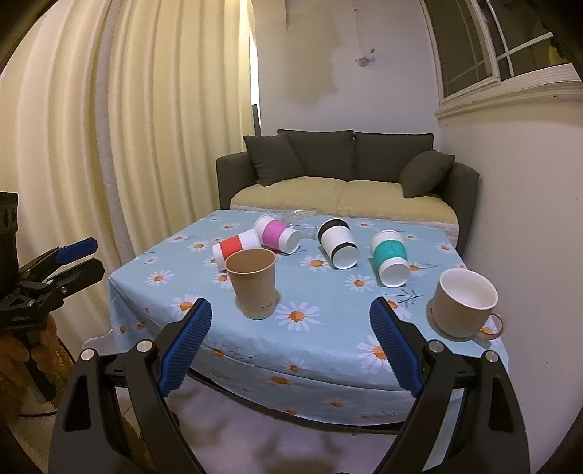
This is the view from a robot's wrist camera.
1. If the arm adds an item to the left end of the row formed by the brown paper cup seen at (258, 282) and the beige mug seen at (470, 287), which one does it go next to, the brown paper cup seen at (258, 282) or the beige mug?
the brown paper cup
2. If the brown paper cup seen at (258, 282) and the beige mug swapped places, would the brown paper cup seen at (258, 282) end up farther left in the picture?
no
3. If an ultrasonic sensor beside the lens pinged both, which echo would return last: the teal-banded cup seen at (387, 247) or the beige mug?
the teal-banded cup
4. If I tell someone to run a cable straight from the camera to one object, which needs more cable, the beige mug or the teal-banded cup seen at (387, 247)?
the teal-banded cup
